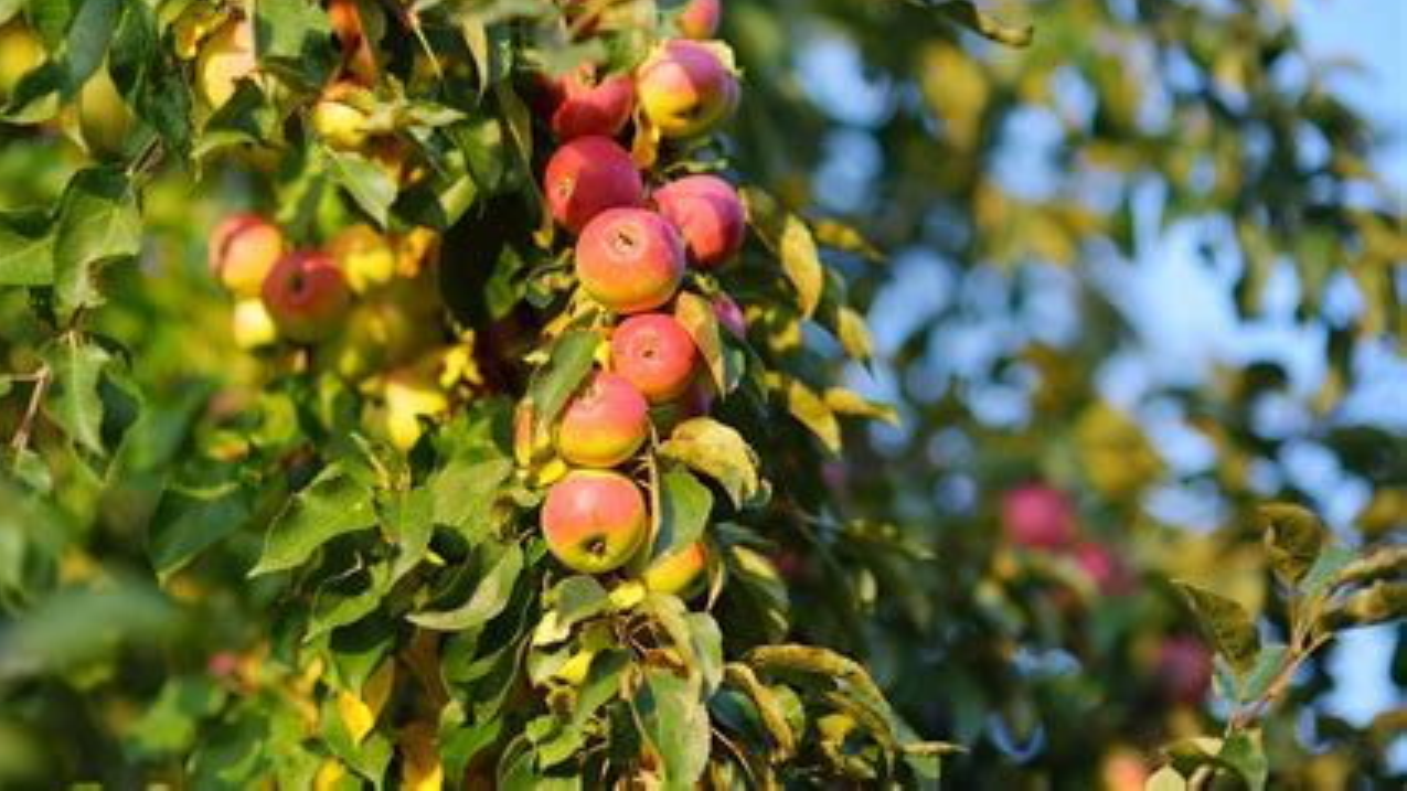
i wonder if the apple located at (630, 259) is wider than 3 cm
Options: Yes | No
Yes
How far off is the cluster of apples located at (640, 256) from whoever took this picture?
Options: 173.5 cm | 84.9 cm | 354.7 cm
173.5 cm
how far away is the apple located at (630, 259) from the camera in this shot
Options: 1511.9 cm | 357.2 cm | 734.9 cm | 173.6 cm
173.6 cm
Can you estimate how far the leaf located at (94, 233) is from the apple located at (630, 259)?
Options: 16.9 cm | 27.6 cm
27.6 cm
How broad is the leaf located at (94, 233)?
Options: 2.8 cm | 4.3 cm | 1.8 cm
4.3 cm
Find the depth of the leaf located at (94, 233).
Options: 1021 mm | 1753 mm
1753 mm
